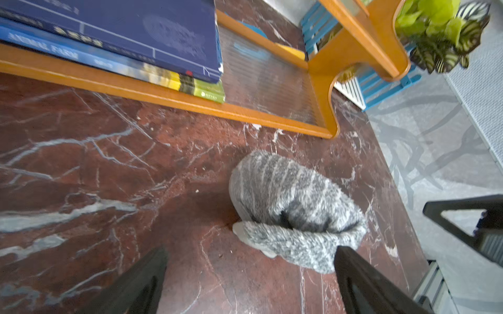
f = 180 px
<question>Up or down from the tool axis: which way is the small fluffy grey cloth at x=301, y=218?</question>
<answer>down</answer>
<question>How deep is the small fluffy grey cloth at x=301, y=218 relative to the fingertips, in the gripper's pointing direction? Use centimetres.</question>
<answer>5.6 centimetres</answer>
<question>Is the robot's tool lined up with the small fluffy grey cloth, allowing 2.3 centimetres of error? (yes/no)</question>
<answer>no</answer>
